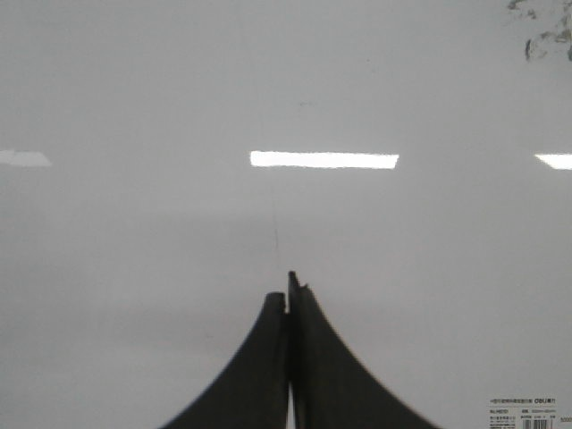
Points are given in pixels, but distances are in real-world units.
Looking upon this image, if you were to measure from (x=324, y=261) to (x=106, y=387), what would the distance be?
181mm

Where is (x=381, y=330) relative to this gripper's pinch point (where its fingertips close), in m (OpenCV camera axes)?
(0.065, 0.056, 0.191)

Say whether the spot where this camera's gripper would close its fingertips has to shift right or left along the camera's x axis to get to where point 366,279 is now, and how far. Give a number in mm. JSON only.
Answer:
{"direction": "right", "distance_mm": 55}

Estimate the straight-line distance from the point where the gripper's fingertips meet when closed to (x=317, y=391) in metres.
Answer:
0.046

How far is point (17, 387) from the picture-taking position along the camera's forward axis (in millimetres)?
322

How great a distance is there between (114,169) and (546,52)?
314 mm

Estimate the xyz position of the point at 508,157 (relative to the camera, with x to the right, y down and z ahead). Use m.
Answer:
(0.157, -0.032, 0.308)

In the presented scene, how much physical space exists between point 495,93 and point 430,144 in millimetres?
57

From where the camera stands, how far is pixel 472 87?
0.310m

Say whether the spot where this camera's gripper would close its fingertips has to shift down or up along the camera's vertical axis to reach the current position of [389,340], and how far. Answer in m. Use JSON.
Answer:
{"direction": "down", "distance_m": 0.063}

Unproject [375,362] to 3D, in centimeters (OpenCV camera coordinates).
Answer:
(6.4, 10.9, 30.5)

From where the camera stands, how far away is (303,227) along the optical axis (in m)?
0.308

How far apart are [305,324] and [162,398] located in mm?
265

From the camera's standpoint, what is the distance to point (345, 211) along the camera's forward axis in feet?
1.010

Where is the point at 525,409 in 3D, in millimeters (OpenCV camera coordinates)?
(166, 141, 303)

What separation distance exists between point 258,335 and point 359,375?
23mm

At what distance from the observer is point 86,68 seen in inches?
12.47

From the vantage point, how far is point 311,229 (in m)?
0.308

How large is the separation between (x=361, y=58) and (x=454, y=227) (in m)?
0.135

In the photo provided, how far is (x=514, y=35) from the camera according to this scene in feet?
1.017

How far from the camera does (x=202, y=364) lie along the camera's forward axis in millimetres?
312

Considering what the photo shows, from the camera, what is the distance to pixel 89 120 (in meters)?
0.316
